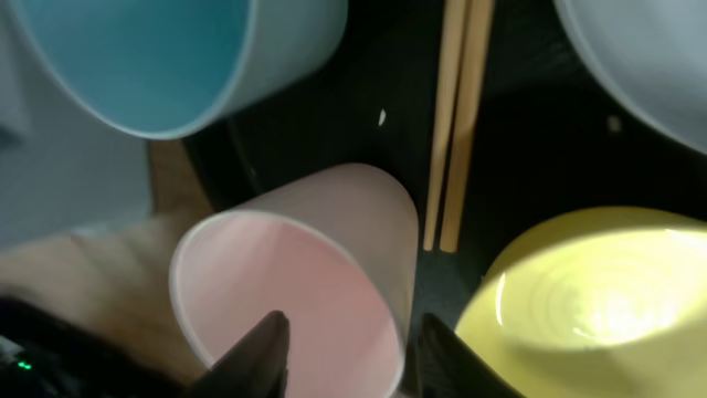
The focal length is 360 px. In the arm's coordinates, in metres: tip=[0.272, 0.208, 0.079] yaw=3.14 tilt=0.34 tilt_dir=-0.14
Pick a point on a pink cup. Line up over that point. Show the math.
Pink cup: pixel (325, 220)
Spot straight below the gripper: (401, 226)
Gap right in the picture ≈ -0.012 m
Gap up in the picture ≈ 0.024 m
Picture right, in the arm's axes = (cos(yaw), sin(yaw)) = (cos(3.14), sin(3.14)) = (-1.000, 0.002)
Picture up, in the arm's axes = (-sin(yaw), cos(yaw)) = (-0.002, -1.000)
Move = gap right · picture right + gap up · picture up = -0.012 · (-1.000, 0.002) + 0.024 · (-0.002, -1.000) = (0.012, -0.024) m
Goal = tip + move = (0.272, 0.208) + (0.012, -0.024) = (0.284, 0.184) m
Distance to move = √(0.012² + (-0.024)²) = 0.027 m
Lined up before moving (within 0.02 m)? 0.027 ≥ 0.02, so no
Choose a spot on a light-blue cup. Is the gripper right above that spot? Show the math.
Light-blue cup: pixel (162, 62)
Spot straight below the gripper: (401, 226)
Gap right in the picture ≈ -0.069 m
Gap up in the picture ≈ 0.066 m
Picture right, in the arm's axes = (cos(yaw), sin(yaw)) = (cos(3.14), sin(3.14)) = (-1.000, 0.002)
Picture up, in the arm's axes = (-sin(yaw), cos(yaw)) = (-0.002, -1.000)
Move = gap right · picture right + gap up · picture up = -0.069 · (-1.000, 0.002) + 0.066 · (-0.002, -1.000) = (0.069, -0.066) m
Goal = tip + move = (0.272, 0.208) + (0.069, -0.066) = (0.341, 0.142) m
Distance to move = √(0.069² + (-0.066)²) = 0.095 m
Lined up (within 0.02 m)? 0.095 ≥ 0.02, so no
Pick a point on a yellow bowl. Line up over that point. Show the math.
Yellow bowl: pixel (582, 322)
Spot straight below the gripper: (401, 226)
Gap right in the picture ≈ 0.081 m
Gap up in the picture ≈ -0.042 m
Picture right, in the arm's axes = (cos(yaw), sin(yaw)) = (cos(3.14), sin(3.14)) = (-1.000, 0.002)
Picture up, in the arm's axes = (-sin(yaw), cos(yaw)) = (-0.002, -1.000)
Move = gap right · picture right + gap up · picture up = 0.081 · (-1.000, 0.002) + (-0.042) · (-0.002, -1.000) = (-0.081, 0.042) m
Goal = tip + move = (0.272, 0.208) + (-0.081, 0.042) = (0.191, 0.250) m
Distance to move = √((-0.081)² + 0.042²) = 0.091 m
Lined up before moving (within 0.02 m)? 0.091 ≥ 0.02, so no
